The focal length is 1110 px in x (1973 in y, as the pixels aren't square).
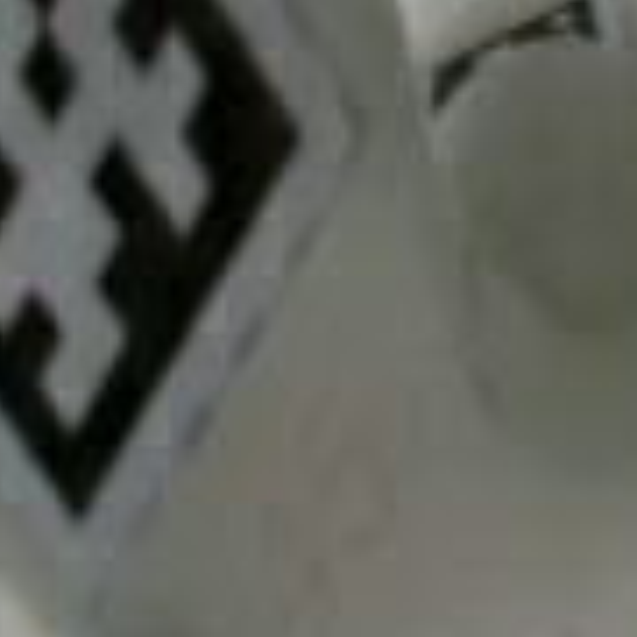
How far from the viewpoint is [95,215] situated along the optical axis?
64 mm

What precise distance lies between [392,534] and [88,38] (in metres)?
0.023

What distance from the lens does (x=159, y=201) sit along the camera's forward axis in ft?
0.208

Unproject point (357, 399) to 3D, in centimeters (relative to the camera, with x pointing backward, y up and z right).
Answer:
(-6.6, -0.3, 0.2)

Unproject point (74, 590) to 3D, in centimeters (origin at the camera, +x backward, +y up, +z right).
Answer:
(-7.0, -0.9, -1.4)

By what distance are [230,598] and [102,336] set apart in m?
0.012

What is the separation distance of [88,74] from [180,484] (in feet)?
0.048

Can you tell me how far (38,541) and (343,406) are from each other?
0.018 meters

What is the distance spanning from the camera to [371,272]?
0.064 m

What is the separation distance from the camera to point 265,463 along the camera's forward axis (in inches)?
2.64

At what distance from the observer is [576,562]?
6.7cm

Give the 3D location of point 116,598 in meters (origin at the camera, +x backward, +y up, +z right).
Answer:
(-0.070, -0.009, -0.011)

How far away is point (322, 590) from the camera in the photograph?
69mm

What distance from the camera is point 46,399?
67 mm

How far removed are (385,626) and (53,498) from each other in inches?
0.77

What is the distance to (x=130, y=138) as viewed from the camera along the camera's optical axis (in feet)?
0.206

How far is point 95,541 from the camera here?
0.069 meters
